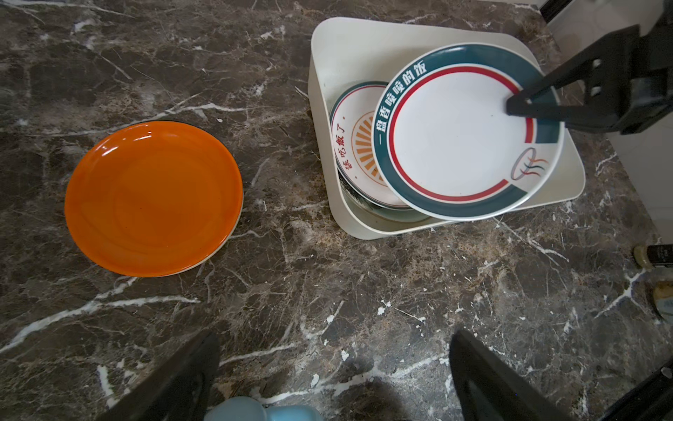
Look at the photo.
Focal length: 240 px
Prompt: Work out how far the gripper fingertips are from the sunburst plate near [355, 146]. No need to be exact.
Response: Distance is 0.25 metres.

